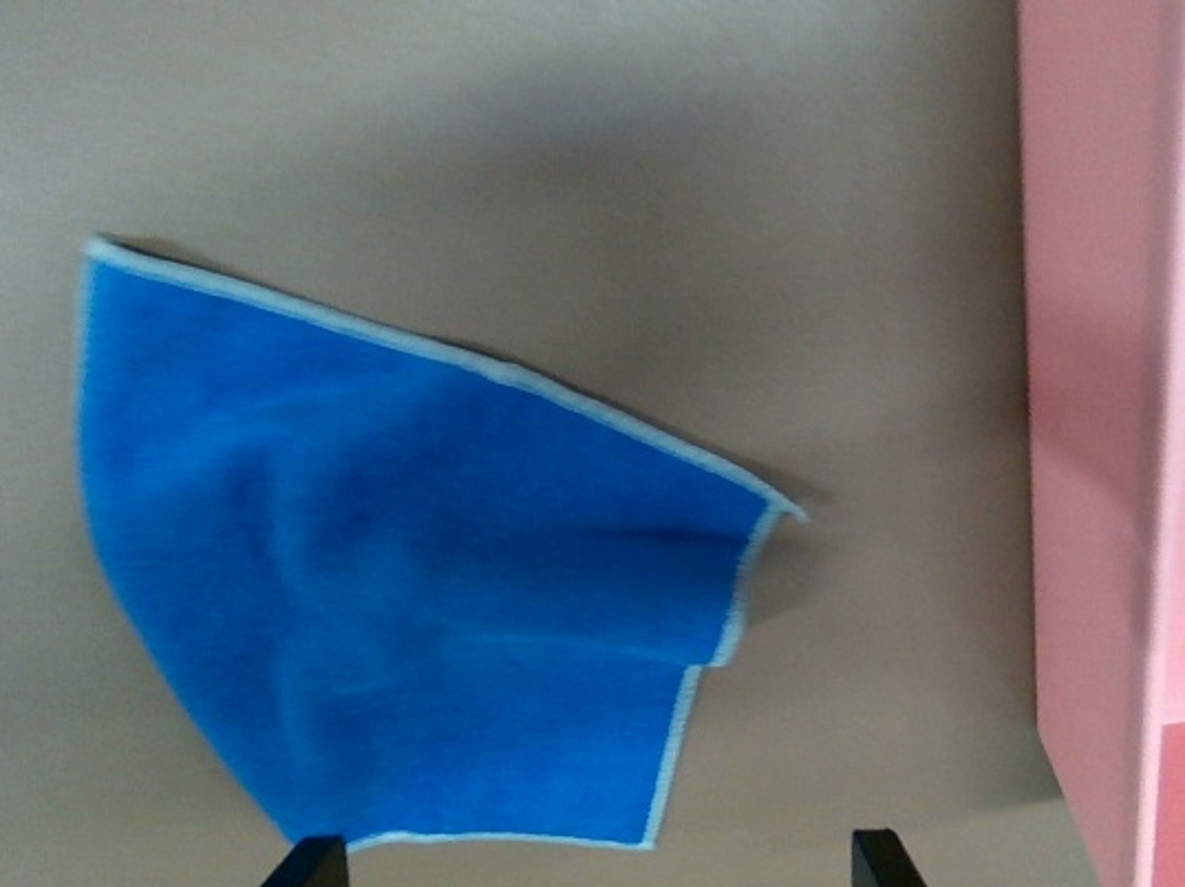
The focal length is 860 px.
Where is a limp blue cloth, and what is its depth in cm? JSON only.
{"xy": [431, 585], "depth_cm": 28.1}
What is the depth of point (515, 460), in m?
0.28
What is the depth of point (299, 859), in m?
0.14
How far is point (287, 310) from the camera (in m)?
0.26
